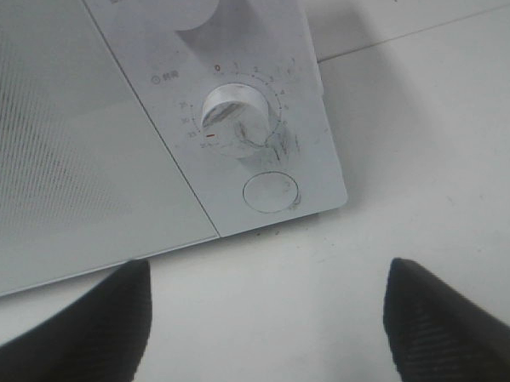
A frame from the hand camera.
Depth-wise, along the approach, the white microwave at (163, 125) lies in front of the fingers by 0.13 m.
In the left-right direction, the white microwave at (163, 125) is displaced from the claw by 0.06 m to the left.
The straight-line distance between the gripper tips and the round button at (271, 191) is 0.15 m.
